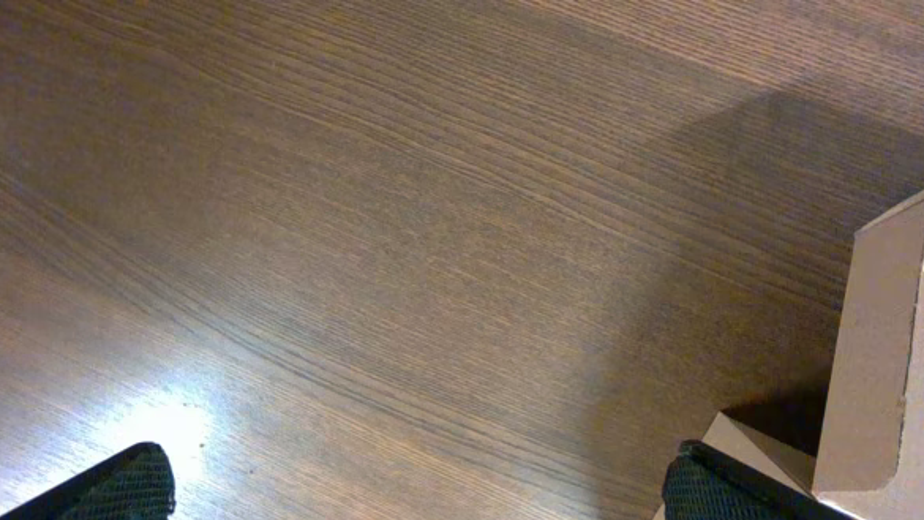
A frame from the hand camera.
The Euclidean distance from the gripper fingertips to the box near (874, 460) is 19 cm.
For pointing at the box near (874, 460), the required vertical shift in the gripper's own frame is down.
